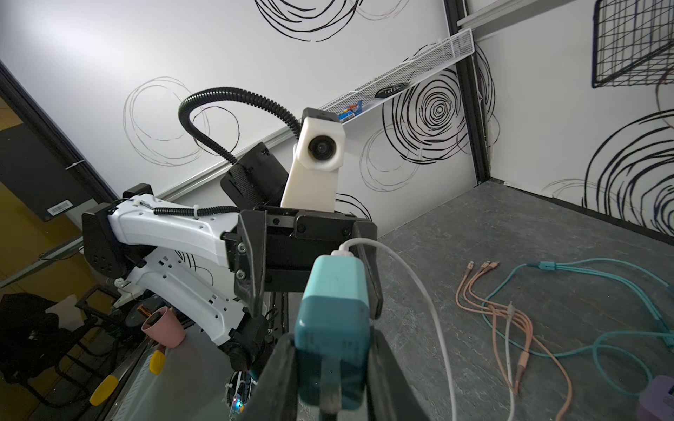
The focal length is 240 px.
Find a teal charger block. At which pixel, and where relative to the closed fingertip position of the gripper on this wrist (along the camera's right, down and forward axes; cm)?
[334, 320], offset (0.3, -1.4, -1.2)

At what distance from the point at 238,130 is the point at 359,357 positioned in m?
0.66

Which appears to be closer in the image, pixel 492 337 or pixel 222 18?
pixel 492 337

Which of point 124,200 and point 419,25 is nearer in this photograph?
point 124,200

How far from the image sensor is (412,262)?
59.7 cm

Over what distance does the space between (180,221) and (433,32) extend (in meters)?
0.74

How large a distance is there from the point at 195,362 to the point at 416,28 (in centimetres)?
103.4

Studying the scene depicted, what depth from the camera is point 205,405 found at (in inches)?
20.55

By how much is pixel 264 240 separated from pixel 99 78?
0.70 meters

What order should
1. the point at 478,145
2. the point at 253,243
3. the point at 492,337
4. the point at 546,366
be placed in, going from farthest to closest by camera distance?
the point at 478,145, the point at 492,337, the point at 546,366, the point at 253,243

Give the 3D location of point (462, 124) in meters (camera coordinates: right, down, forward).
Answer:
(0.415, -0.245, 0.734)

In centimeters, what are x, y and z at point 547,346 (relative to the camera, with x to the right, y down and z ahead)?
(32.3, 19.2, 34.8)

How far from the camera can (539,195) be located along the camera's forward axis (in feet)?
2.06

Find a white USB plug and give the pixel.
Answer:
(344, 252)

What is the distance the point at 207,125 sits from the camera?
2.043ft

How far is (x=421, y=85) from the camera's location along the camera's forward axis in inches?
26.66

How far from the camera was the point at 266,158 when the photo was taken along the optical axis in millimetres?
266

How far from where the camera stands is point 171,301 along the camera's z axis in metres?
0.41

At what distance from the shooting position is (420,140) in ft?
2.40
